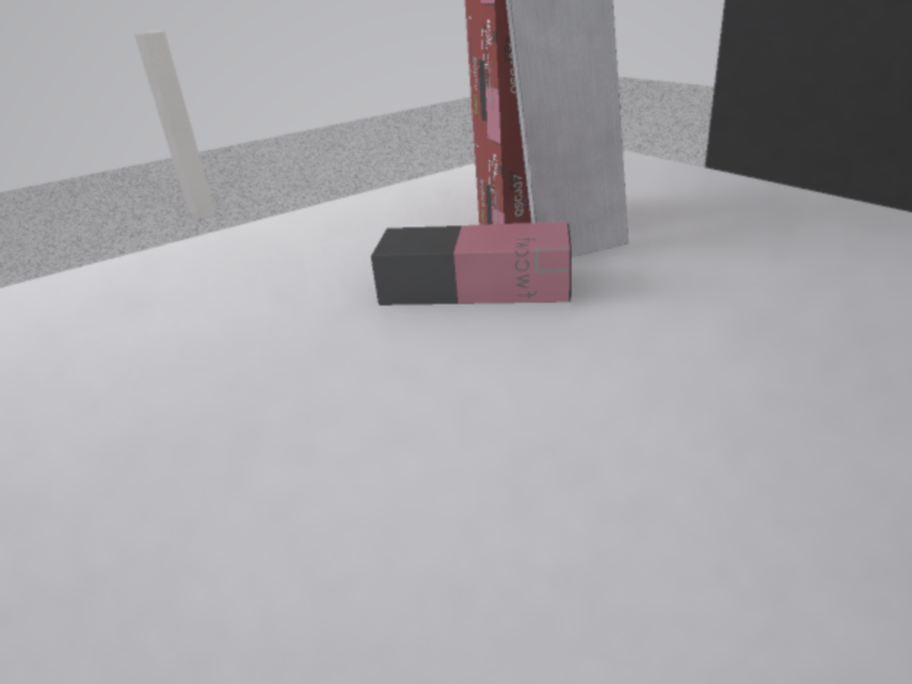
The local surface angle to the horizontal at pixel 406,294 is 90°.
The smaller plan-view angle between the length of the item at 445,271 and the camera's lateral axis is 7°.
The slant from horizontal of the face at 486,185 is 90°.
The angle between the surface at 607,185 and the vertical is 12°.
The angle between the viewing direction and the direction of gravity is 60°.
